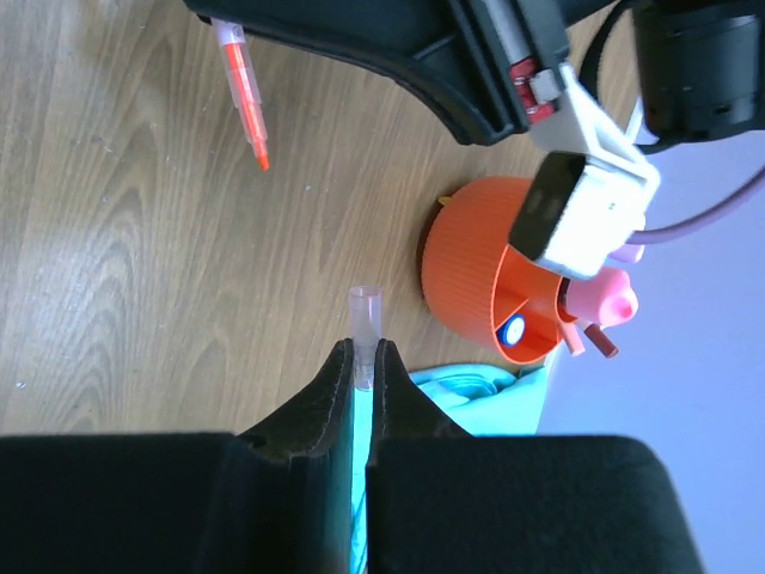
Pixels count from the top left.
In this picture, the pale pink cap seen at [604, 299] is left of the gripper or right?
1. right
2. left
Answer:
1. right
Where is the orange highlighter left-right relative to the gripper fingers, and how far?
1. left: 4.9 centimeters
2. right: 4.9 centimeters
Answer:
1. left: 4.9 centimeters
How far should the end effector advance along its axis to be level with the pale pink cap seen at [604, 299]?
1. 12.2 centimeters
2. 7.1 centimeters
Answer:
1. 12.2 centimeters
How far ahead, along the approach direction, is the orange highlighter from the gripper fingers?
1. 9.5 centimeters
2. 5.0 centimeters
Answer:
1. 9.5 centimeters
